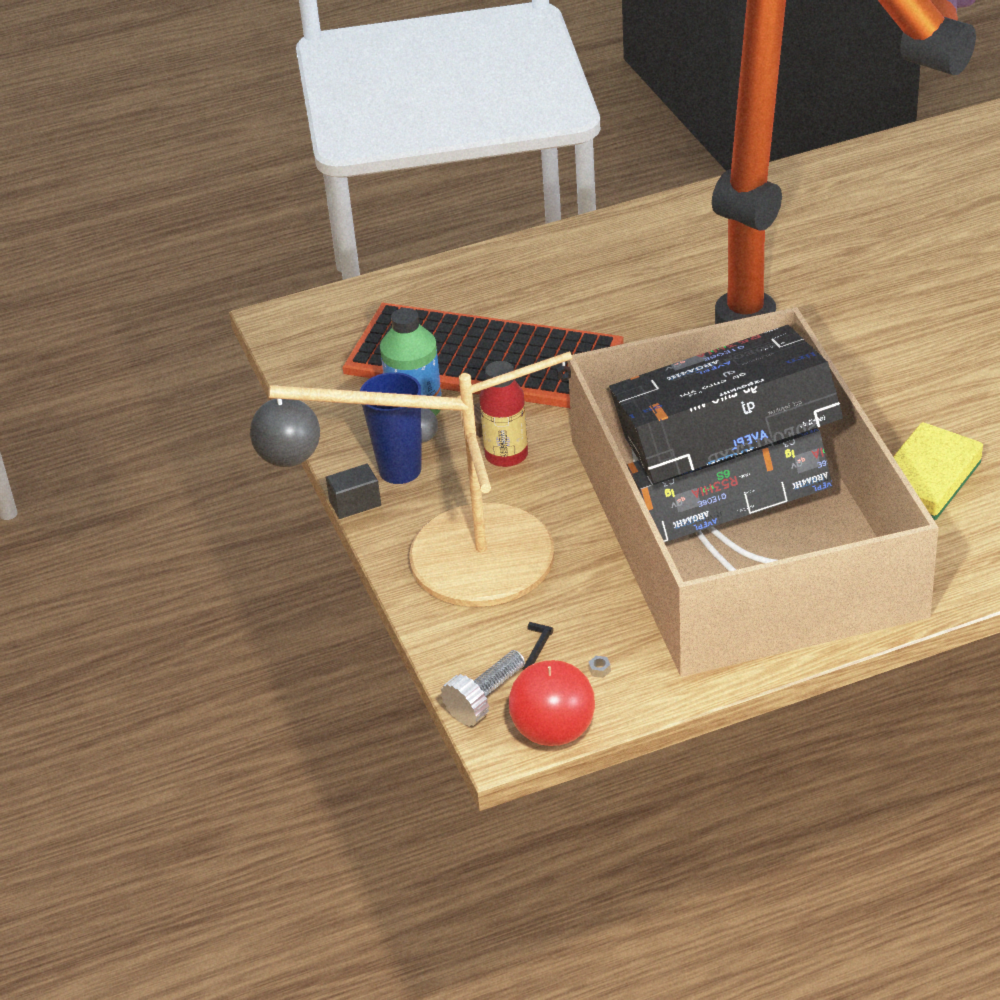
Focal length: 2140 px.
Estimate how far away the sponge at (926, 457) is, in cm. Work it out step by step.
Real size ≈ 7.9 cm
Edge pixels: (906, 441), (962, 485)
Size in the image = √((962 - 906)² + (485 - 441)²) = 71 px
Distance from the camera = focal length · real size / size in the image = 2140 · 7.9 / 71 = 238.1 cm
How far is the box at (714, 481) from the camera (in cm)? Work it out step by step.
Real size ≈ 19.0 cm
Edge pixels: (645, 503), (823, 449)
Size in the image = √((823 - 645)² + (503 - 449)²) = 186 px
Distance from the camera = focal length · real size / size in the image = 2140 · 19.0 / 186 = 218.6 cm
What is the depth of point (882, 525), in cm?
218.8
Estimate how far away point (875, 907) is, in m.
2.675
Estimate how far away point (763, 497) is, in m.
2.187
